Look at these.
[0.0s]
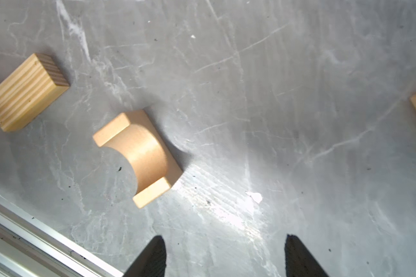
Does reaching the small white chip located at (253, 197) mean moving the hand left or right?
Compared with the jaws, the small white chip located at (253, 197) is off to the right.
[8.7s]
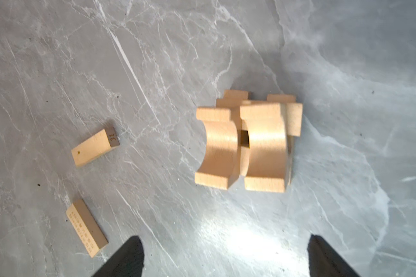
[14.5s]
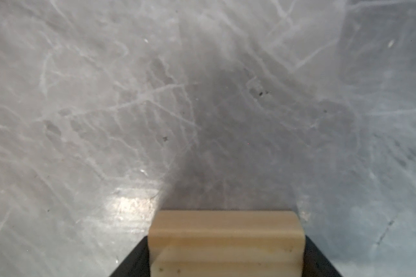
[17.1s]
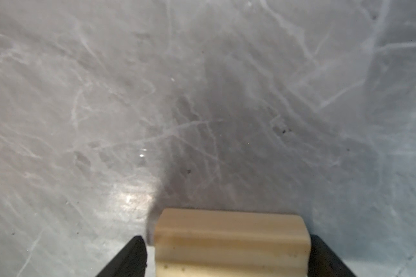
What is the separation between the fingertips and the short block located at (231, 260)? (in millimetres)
The short block located at (231, 260) is located 11mm from the end effector's fingertips.
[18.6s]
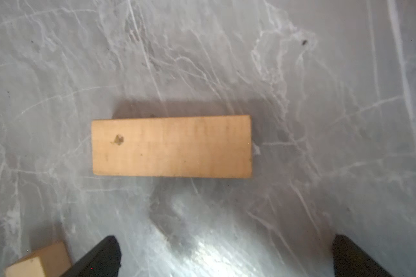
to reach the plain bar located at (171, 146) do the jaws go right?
no
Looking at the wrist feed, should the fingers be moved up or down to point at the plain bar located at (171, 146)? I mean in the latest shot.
In the camera picture, the vertical way to aim at the plain bar located at (171, 146) is up.
